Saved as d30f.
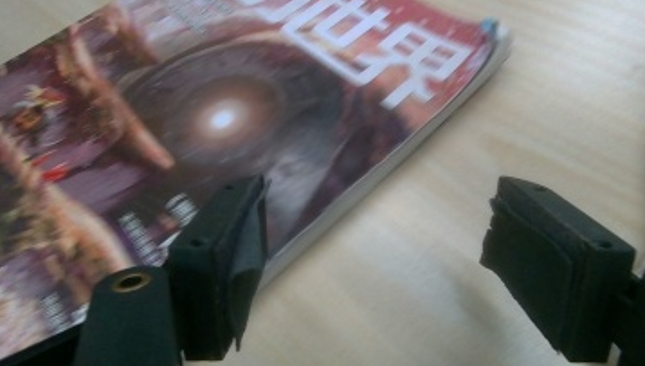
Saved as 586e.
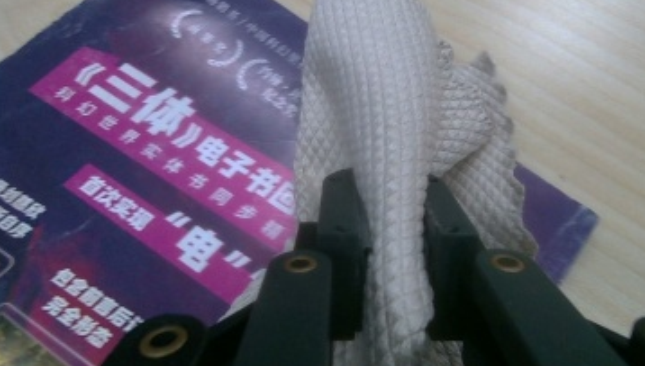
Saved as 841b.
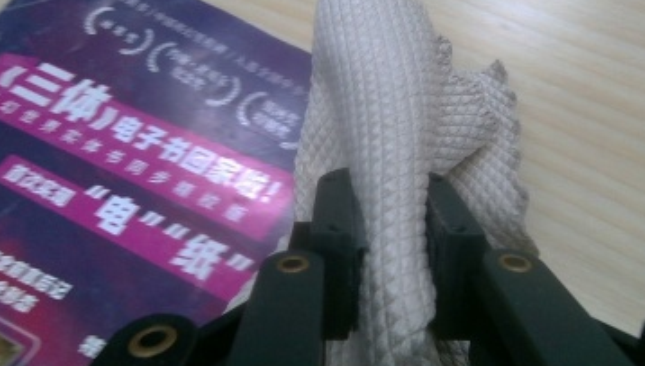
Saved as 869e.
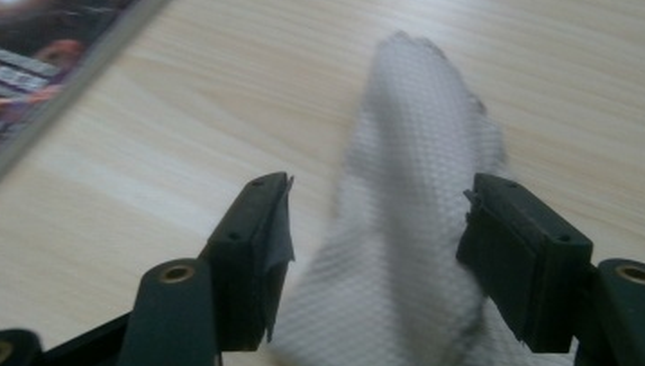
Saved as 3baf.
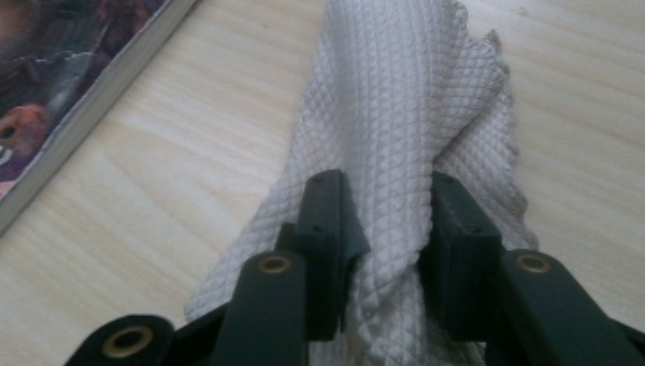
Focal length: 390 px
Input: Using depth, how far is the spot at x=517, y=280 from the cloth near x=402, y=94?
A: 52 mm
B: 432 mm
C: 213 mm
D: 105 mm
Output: A: 52 mm
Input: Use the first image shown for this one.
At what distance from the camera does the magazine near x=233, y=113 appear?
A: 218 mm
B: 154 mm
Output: B: 154 mm
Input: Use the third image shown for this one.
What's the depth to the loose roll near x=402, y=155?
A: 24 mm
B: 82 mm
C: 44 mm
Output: B: 82 mm
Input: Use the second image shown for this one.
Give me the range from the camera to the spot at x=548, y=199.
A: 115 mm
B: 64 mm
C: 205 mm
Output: A: 115 mm
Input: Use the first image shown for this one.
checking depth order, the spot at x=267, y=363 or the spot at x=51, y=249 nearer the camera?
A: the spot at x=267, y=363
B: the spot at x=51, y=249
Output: A: the spot at x=267, y=363
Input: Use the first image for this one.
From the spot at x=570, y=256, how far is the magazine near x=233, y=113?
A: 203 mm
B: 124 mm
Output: B: 124 mm
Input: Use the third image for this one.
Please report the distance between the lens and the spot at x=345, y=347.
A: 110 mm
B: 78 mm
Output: B: 78 mm
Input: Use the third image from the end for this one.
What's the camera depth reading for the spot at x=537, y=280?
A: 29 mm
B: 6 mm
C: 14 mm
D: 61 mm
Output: D: 61 mm
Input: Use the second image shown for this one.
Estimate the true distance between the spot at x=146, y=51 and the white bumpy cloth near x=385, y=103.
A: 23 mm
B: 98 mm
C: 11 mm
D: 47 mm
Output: B: 98 mm
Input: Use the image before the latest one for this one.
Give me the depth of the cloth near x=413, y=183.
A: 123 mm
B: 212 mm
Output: A: 123 mm
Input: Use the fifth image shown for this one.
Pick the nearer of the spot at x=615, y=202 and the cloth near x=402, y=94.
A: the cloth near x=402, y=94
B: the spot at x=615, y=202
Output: A: the cloth near x=402, y=94
